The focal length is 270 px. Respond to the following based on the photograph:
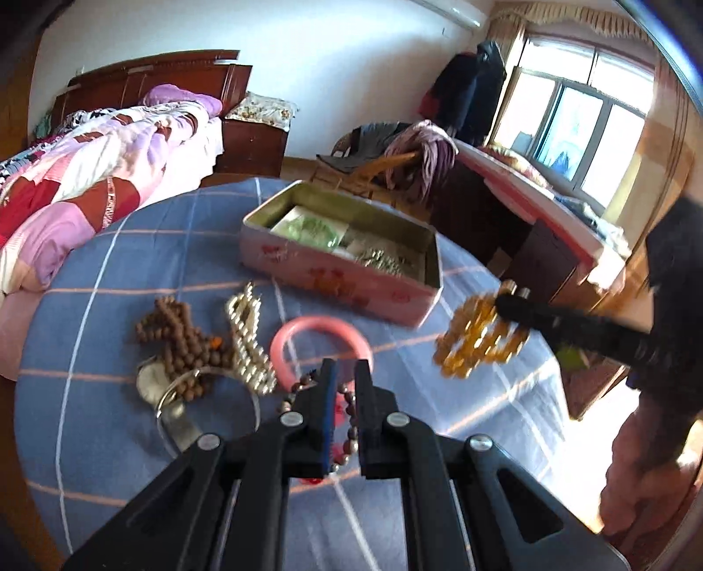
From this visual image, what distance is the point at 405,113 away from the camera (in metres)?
2.077

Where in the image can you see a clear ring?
(176, 400)

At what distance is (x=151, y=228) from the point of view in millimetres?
242

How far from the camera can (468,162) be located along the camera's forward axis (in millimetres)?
1282

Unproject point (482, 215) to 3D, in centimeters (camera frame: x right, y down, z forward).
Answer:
(85.8, -51.8, 144.3)

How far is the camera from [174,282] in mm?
213

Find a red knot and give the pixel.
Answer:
[338,449]

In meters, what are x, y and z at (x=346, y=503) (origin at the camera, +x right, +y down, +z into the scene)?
(0.002, 0.120, 0.125)

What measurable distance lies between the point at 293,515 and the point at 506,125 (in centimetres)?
311.1

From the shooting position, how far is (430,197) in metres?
1.186

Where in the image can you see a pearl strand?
(248, 338)

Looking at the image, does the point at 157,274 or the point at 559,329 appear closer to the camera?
the point at 559,329

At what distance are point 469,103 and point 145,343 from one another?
2386 millimetres

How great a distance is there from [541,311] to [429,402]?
11.6 cm

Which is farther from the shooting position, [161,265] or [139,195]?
[139,195]

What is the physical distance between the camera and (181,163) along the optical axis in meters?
0.895

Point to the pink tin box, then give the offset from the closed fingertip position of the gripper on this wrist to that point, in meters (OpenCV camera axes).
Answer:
(352, 286), offset (0.008, -0.047, 0.111)

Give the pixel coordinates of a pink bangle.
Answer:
(319, 338)

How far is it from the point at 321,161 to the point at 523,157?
73.78 inches

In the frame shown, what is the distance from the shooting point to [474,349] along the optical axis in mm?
149

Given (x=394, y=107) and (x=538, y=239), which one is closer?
(x=538, y=239)

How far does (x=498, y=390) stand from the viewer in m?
0.212
